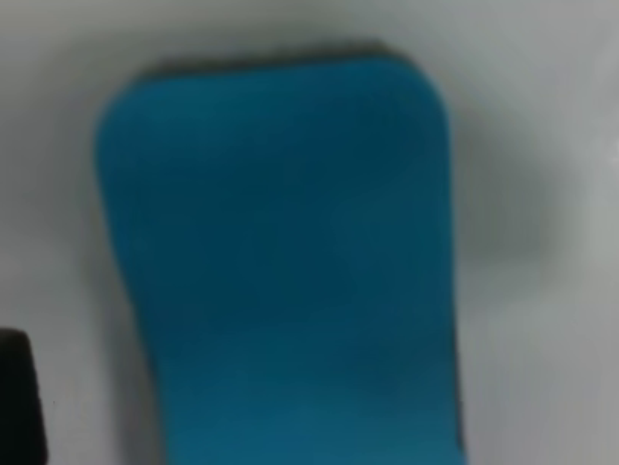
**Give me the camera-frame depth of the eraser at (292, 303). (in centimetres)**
About 14 centimetres.

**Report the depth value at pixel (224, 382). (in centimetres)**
About 14 centimetres.

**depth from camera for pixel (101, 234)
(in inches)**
About 5 inches.

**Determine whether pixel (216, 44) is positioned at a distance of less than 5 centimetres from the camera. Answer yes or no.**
No.

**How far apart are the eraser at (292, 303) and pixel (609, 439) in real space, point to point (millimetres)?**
About 57 millimetres.

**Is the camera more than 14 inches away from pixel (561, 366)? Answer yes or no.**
No.

